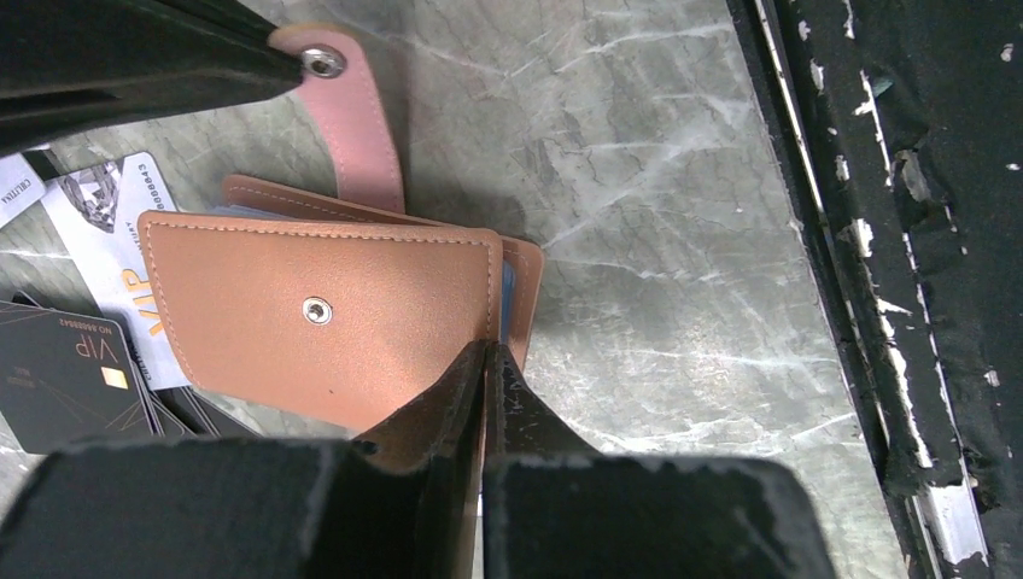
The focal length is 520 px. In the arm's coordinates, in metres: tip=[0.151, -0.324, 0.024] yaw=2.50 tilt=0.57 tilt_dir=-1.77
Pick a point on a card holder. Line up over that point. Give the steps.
Card holder: at (403, 280)
Where the gripper would land: (503, 332)
Offset right in the image ≈ -0.023 m
Offset up in the image ≈ 0.022 m
Image right, in the arm's axes = (cos(yaw), sin(yaw)) = (cos(2.50), sin(2.50)) = (-0.801, 0.598)
Image up, in the arm's axes = (-sin(yaw), cos(yaw)) = (-0.598, -0.801)
Move = offset right × image right + offset up × image up = -0.023 × (-0.801, 0.598) + 0.022 × (-0.598, -0.801) = (0.005, -0.031) m
Goal = tip + move = (0.151, -0.324) + (0.005, -0.031) = (0.156, -0.355) m
Distance to move = √(0.005² + (-0.031)²) = 0.031 m
Lined up before the move (within 0.02 m)? 0.031 ≥ 0.02, so no
